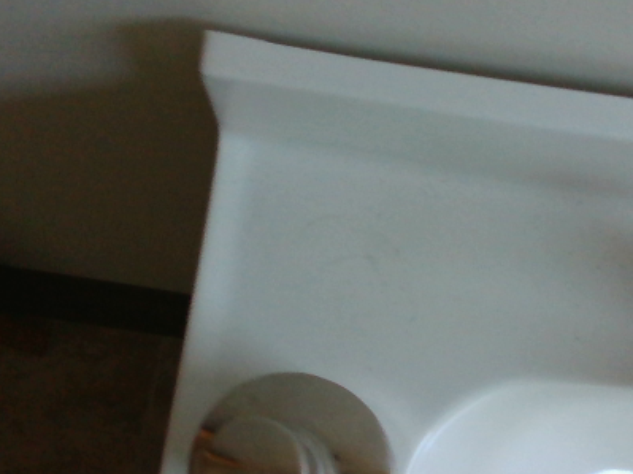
**I want to know how far the spot at (148,70) is from the camera. [inches]**
19.9 inches

**how much farther is the spot at (105,441) compared to the spot at (544,143)
[inches]**
34.7 inches

**Compared with the spot at (32,40), is the spot at (540,110) farther from the camera? (Y/N)**
N

**In this image, is the spot at (525,127) over 10 inches away from the camera? (Y/N)**
Y

**How much distance separates the camera from the spot at (322,392) (inches)?**
12.0 inches

**What is the Euclidean distance between the spot at (148,70) and the spot at (525,127) (inches)?**
7.9 inches

